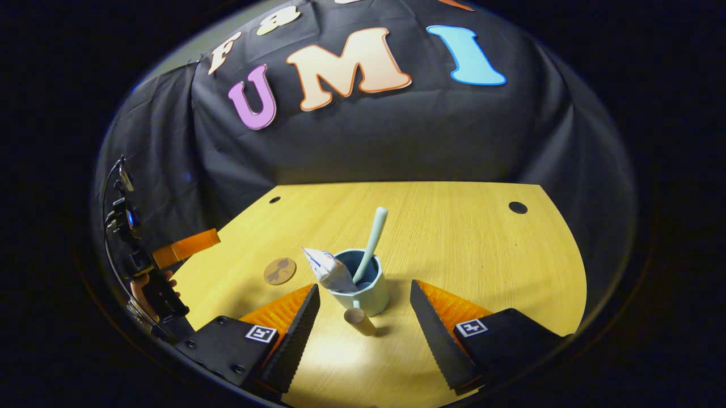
nearer the camera? the spot at [479, 124] or the spot at [253, 206]

The spot at [479, 124]

Distance of the spot at [379, 92] from the lens?

425 mm

Taking depth into account, what's the distance between the spot at [379, 92] and the spot at [317, 245]?

500 mm

From this vantage point, how far off is the spot at [405, 98]?

415 mm

